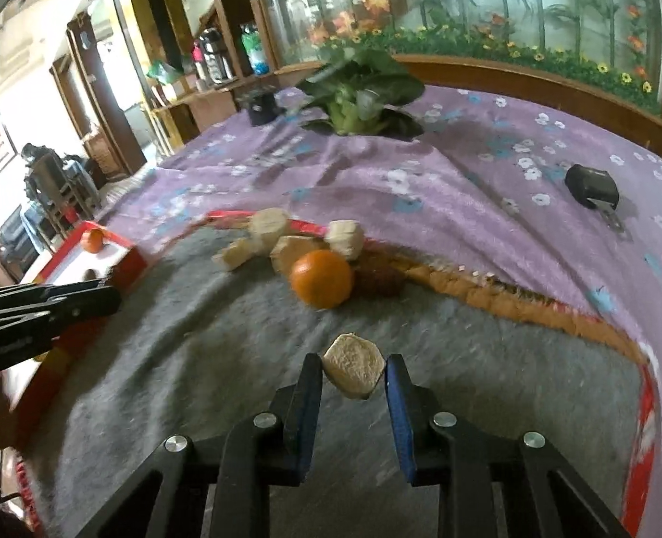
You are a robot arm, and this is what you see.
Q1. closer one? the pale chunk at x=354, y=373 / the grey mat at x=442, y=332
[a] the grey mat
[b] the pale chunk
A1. b

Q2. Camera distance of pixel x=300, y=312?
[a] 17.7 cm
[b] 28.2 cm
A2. a

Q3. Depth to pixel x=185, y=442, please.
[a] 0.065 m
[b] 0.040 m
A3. a

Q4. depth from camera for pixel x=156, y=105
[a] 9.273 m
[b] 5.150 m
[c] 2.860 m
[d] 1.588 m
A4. d

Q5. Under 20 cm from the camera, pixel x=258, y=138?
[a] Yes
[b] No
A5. b

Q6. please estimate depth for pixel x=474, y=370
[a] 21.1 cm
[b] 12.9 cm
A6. b

